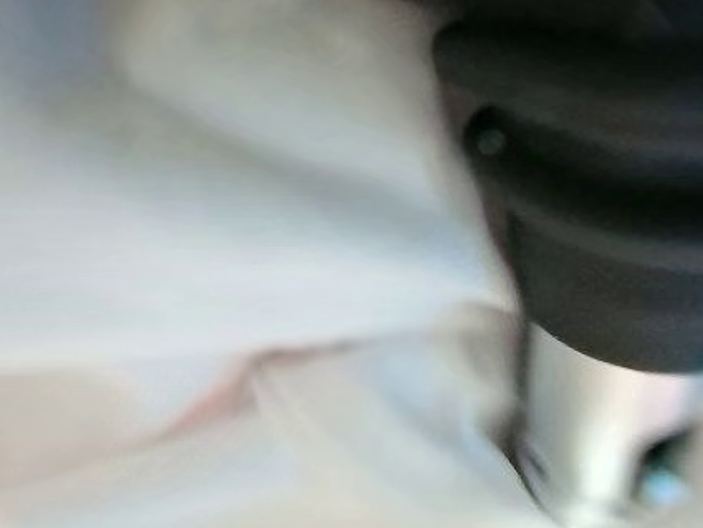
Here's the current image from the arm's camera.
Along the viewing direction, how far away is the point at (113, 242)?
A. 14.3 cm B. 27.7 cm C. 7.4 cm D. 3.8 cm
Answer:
C
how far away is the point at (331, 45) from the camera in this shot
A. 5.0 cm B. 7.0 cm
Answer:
B
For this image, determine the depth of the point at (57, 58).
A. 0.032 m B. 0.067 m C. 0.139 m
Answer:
B
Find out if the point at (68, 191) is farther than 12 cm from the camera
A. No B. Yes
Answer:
A
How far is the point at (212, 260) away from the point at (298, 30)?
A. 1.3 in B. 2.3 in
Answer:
A
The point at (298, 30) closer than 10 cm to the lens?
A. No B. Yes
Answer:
B
